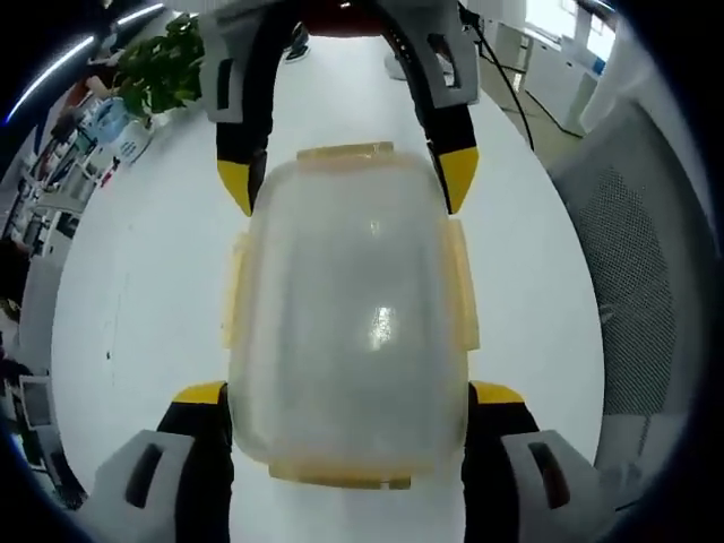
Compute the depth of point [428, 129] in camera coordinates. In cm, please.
Close to 9.3 cm.
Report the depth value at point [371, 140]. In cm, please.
Depth: 23.8 cm.
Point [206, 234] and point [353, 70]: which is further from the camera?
Point [353, 70] is further away.
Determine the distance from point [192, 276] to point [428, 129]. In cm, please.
About 23.6 cm.
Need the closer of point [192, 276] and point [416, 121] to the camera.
Pretty sure it's point [192, 276].
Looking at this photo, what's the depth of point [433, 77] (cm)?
Estimated at 7.2 cm.
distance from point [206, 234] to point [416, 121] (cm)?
I get 27.7 cm.
